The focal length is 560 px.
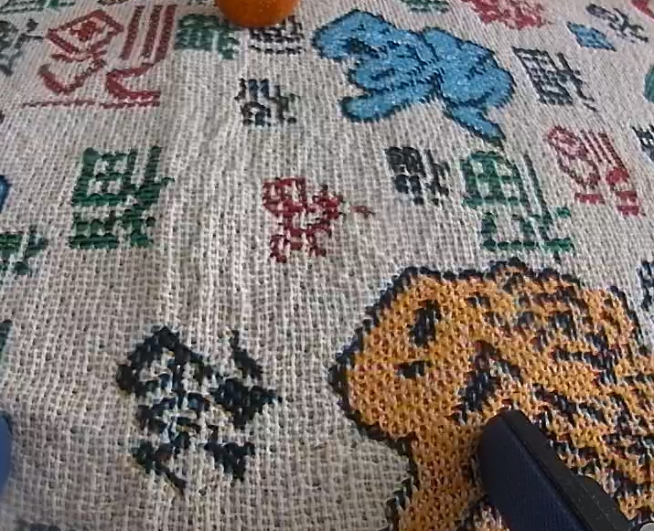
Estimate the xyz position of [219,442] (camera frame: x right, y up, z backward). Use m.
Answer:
(-0.021, -0.036, -0.109)

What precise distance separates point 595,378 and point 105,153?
5.74 inches

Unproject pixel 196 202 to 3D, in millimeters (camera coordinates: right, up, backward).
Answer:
(-34, 16, -142)

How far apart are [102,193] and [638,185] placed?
16.9 cm

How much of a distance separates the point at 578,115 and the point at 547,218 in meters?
0.060

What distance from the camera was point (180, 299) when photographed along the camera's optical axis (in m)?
0.126

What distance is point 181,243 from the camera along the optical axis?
0.134m

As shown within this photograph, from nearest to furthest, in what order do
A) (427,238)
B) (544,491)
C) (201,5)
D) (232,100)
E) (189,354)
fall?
(544,491), (189,354), (427,238), (232,100), (201,5)

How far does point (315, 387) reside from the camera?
119mm

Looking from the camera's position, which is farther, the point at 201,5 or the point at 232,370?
the point at 201,5

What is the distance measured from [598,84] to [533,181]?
0.081m

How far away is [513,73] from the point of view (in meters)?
0.197

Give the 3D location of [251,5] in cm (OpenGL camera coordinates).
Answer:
(-2.5, 9.3, -18.5)

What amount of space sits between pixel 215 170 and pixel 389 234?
0.163 ft

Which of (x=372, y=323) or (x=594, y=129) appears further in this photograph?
(x=594, y=129)

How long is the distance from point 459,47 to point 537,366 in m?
0.132

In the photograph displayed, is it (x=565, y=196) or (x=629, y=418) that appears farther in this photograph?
(x=565, y=196)

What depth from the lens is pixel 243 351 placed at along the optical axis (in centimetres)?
12.2

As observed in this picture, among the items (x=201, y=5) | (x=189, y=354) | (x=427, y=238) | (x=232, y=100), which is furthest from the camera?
(x=201, y=5)

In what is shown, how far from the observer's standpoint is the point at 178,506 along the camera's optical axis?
9.9cm

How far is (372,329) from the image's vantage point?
0.129m

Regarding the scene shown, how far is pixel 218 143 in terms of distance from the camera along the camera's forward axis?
156 mm

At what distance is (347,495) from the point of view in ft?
0.345
